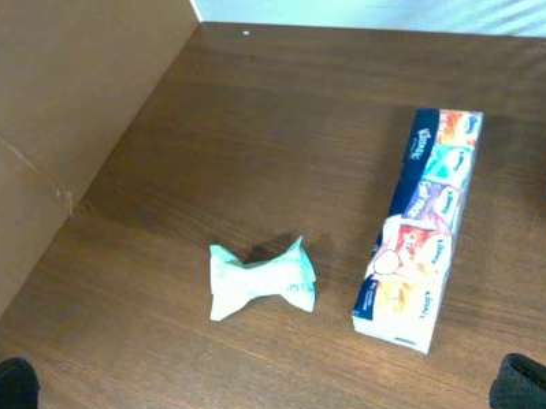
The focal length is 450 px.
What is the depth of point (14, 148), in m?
0.56
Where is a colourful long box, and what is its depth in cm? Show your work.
Pixel: (397, 305)
Edge pixels: (389, 216), (456, 234)
Apparent span = sqrt((456 - 389)^2 + (234 - 216)^2) = 69 px
Actual span: about 6.7 cm
Depth = focal length * actual span / apparent span = 450 * 6.7 / 69 = 43.7 cm
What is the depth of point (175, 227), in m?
0.59
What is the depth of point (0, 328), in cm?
58.5
